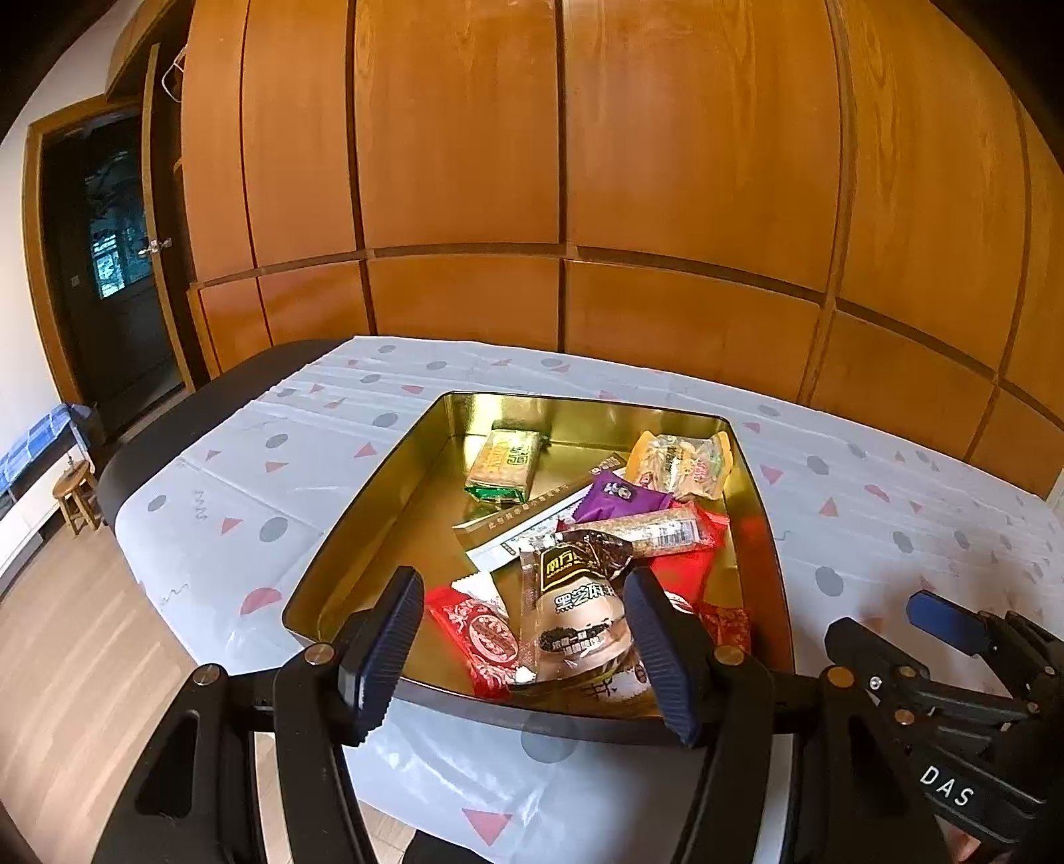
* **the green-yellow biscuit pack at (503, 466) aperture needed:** 51 mm.
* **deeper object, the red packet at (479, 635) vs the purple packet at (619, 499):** The purple packet.
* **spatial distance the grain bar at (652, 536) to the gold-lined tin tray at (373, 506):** 197 mm.
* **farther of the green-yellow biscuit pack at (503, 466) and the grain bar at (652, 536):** The green-yellow biscuit pack.
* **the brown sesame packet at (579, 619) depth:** 191 mm.
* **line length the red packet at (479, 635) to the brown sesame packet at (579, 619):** 62 mm.
